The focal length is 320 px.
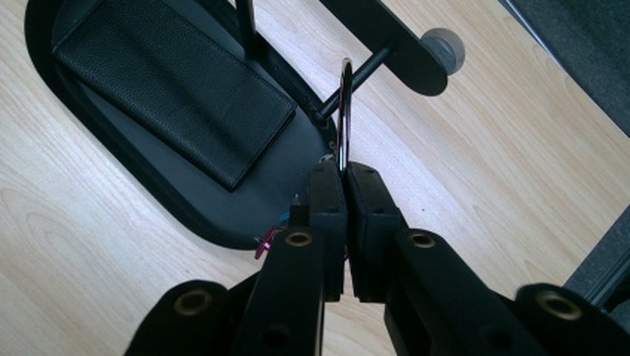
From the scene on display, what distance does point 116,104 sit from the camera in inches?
10.62

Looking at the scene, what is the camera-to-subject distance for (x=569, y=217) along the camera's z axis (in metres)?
0.327

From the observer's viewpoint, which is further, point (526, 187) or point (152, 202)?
point (526, 187)

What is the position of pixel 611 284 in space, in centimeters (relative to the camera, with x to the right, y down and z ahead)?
(92.7, 33.3, 100.3)

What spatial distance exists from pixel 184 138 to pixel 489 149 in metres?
0.289

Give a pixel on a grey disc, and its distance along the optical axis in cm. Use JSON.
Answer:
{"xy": [445, 46], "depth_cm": 32.2}

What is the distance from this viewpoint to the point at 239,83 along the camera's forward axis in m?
0.279

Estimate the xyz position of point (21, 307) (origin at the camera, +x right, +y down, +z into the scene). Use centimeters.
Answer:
(-24.4, 10.8, 26.7)

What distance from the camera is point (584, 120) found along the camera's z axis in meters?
0.334

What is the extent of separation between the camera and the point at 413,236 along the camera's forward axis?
75mm

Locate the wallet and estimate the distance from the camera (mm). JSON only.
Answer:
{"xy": [174, 89], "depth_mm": 272}

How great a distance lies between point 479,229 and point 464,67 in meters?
0.163

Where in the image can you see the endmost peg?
[364,71]

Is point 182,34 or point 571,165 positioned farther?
point 571,165

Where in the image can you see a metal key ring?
[343,104]

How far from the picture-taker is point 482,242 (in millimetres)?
317

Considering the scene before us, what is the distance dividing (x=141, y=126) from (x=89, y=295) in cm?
15.1

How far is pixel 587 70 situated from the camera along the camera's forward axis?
109.3 centimetres

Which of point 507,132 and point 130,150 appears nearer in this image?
point 130,150

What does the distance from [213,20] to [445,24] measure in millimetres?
227

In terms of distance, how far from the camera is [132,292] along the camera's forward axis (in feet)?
0.909
